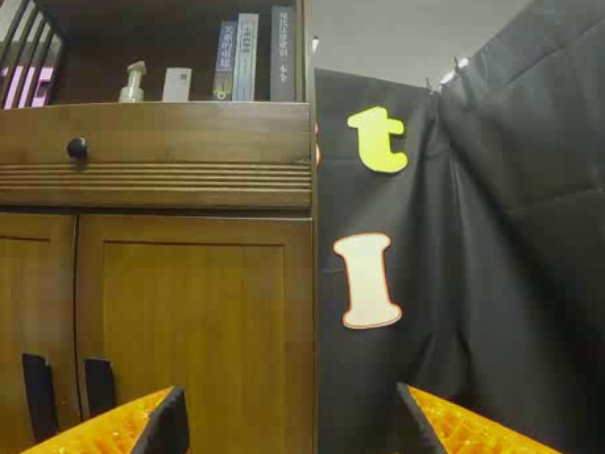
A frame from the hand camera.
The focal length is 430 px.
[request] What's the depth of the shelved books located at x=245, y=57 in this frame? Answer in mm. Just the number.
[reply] 678
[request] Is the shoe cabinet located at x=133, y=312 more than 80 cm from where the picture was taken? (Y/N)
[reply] N.
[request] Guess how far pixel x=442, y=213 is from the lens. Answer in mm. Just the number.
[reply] 1363
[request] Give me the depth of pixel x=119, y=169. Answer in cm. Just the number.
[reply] 45.9
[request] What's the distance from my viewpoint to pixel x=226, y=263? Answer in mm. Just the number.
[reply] 454
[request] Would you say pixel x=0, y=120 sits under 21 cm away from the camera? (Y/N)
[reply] N.
